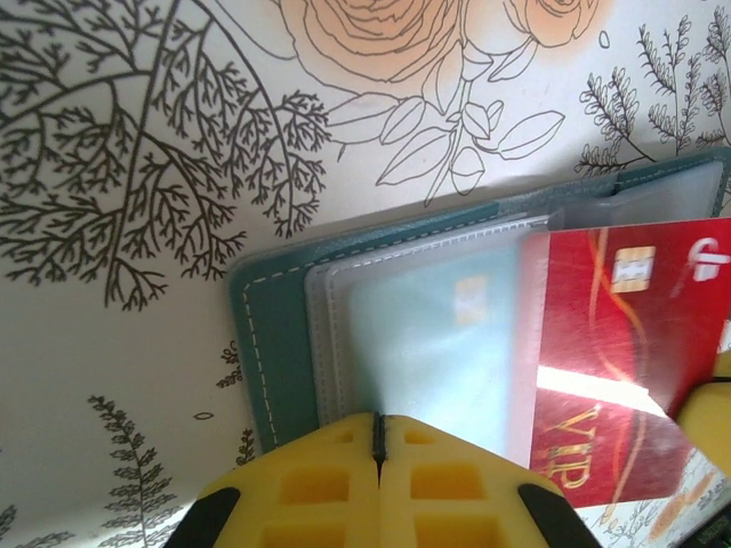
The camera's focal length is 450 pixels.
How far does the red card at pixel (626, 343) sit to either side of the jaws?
Right 6.0 cm
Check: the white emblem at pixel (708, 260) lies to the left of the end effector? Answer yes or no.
No
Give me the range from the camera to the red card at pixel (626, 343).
10.6 cm
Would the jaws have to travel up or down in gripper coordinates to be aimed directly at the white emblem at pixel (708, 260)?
Up
